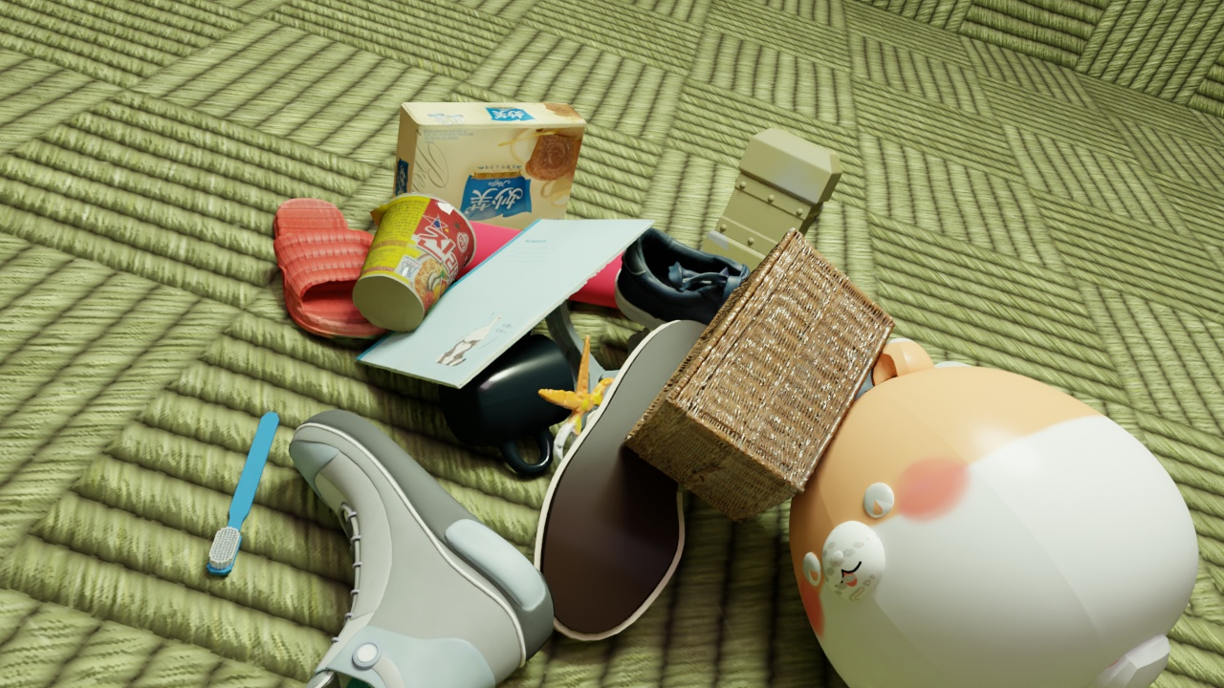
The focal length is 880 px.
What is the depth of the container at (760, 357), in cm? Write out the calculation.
Opposite edges: (849, 279), (692, 493)
Actual size parallel to the image plane: about 20.4 cm
Size in the image = sqrt((849 - 692)^2 + (493 - 279)^2) = 265 px
Depth = focal length * actual size / size in the image = 880 * 20.4 / 265 = 67.7 cm
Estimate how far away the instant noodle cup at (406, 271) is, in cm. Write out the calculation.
Opposite edges: (432, 197), (398, 332)
Actual size parallel to the image plane: about 13.3 cm
Size in the image = sqrt((432 - 398)^2 + (332 - 197)^2) = 139 px
Depth = focal length * actual size / size in the image = 880 * 13.3 / 139 = 84.2 cm
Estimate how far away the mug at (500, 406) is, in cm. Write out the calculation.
Opposite edges: (528, 334), (528, 478)
Actual size parallel to the image plane: about 12.8 cm
Size in the image = 478 - 334 = 144 px
Depth = focal length * actual size / size in the image = 880 * 12.8 / 144 = 78.2 cm
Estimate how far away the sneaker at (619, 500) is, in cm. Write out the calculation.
Opposite edges: (643, 337), (615, 633)
Actual size parallel to the image plane: about 25.0 cm
Size in the image = sqrt((643 - 615)^2 + (633 - 337)^2) = 297 px
Depth = focal length * actual size / size in the image = 880 * 25.0 / 297 = 74.1 cm
